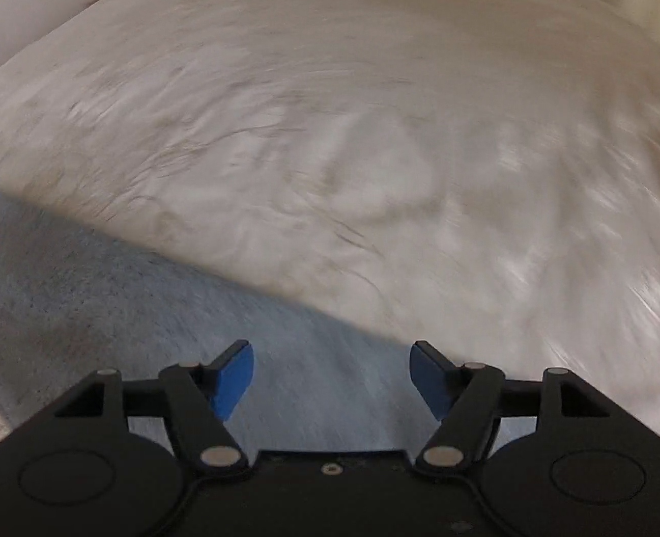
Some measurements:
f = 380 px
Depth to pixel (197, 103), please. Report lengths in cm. 43.9
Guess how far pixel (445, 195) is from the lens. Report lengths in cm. 37.8
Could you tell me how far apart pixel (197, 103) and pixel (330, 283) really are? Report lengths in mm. 311
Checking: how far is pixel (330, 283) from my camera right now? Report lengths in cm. 31.2
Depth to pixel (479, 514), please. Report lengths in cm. 4.4
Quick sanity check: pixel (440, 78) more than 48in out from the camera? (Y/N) N
